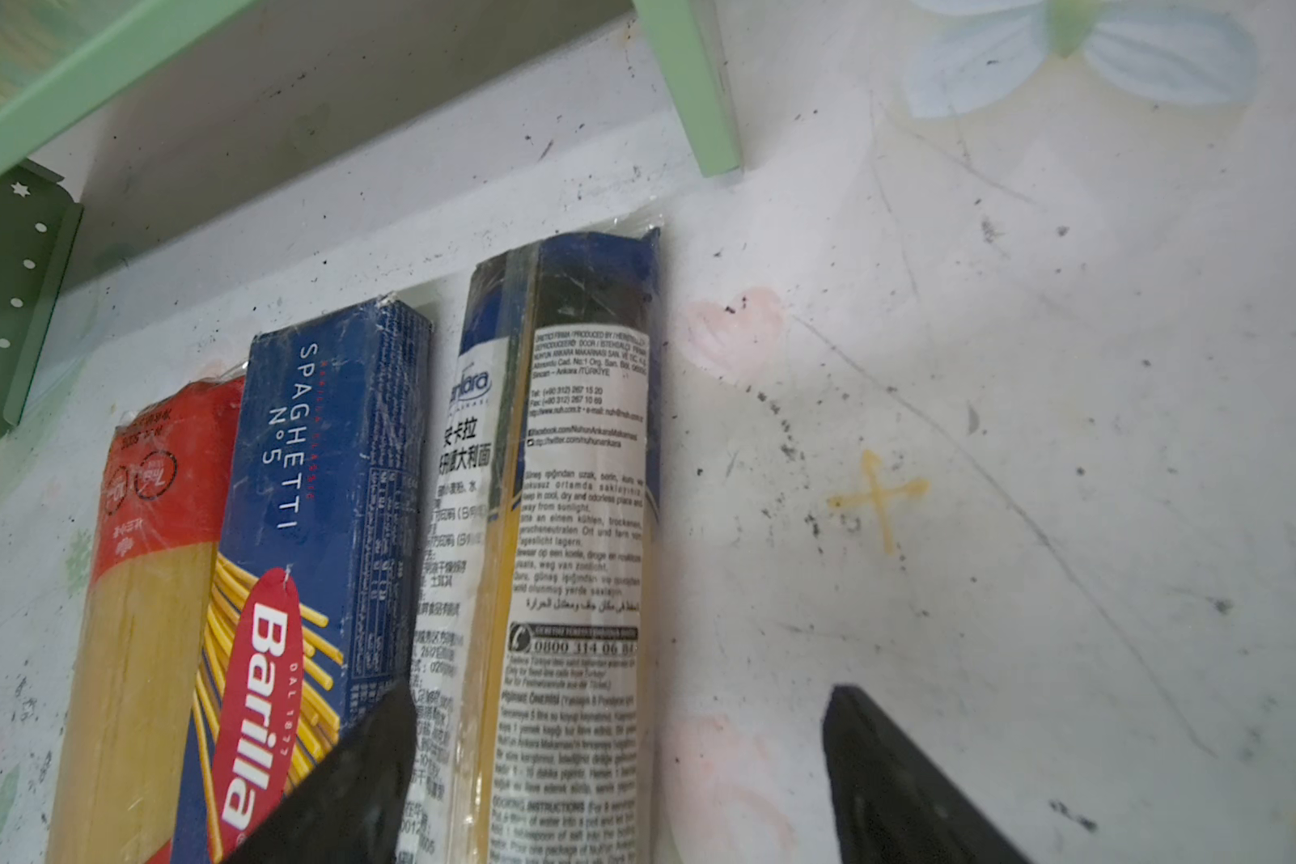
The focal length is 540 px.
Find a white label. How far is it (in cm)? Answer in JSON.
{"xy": [568, 734], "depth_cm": 13.5}
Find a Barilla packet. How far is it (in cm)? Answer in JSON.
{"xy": [309, 623], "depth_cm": 17.9}
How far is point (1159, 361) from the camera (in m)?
0.133
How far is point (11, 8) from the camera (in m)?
0.128
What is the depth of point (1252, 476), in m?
0.122
